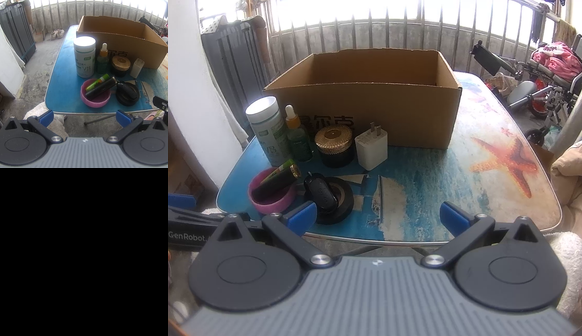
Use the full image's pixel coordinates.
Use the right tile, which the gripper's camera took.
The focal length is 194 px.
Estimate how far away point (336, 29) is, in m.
1.697
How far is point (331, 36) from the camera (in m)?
1.765
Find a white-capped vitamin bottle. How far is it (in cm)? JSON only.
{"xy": [268, 129], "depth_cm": 29.1}
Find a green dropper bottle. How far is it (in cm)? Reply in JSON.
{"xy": [297, 134], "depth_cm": 32.4}
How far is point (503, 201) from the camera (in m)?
0.266
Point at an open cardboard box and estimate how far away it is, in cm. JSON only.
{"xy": [370, 114], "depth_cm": 33.7}
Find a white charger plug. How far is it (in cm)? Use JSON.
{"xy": [372, 148], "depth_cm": 30.8}
